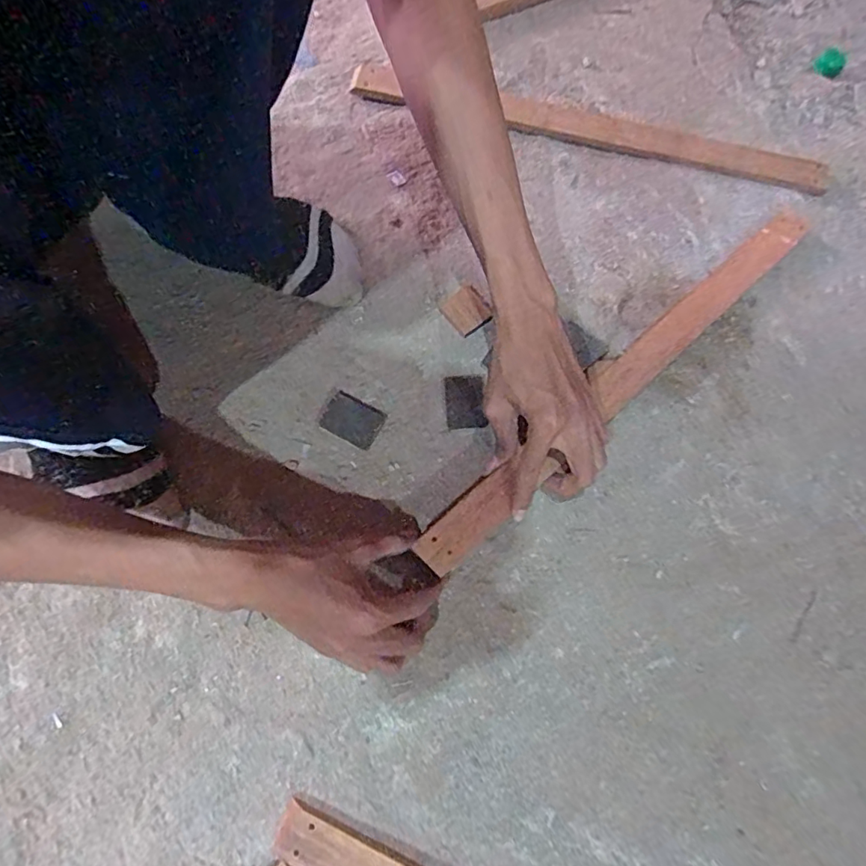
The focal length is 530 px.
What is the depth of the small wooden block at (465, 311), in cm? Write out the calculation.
Opposite edges: (452, 293), (479, 328)
Real size ≈ 4.3 cm
Apparent size = √((479 − 452)² + (328 − 293)²) = 44 px
Distance from the camera = focal length × real size / apparent size = 530 × 4.3 / 44 = 51.8 cm
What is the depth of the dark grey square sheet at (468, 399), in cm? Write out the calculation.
Opposite edges: (465, 375), (465, 429)
Real size ≈ 4.9 cm
Apparent size = 429 − 375 = 54 px
Distance from the camera = focal length × real size / apparent size = 530 × 4.9 / 54 = 48.1 cm
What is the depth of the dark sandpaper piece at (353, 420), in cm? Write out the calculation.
Opposite edges: (324, 405), (379, 435)
Real size ≈ 5.5 cm
Apparent size = √((379 − 324)² + (435 − 405)²) = 63 px
Distance from the camera = focal length × real size / apparent size = 530 × 5.5 / 63 = 46.3 cm
